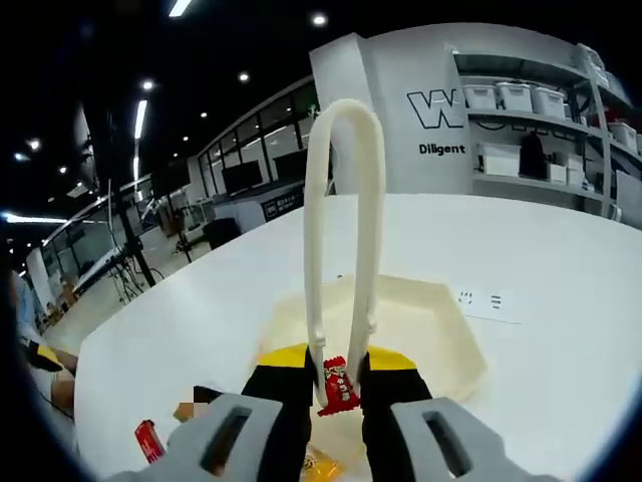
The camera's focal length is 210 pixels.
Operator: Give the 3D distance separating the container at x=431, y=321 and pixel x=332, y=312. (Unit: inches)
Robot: 4.6 inches
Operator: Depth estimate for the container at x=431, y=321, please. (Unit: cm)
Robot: 19.7 centimetres
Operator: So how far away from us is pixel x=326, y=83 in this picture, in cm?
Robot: 192.9 centimetres
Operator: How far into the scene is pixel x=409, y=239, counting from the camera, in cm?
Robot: 41.0 centimetres
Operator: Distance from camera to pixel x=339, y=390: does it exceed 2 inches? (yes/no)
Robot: yes
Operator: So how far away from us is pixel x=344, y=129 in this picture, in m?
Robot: 2.119 metres
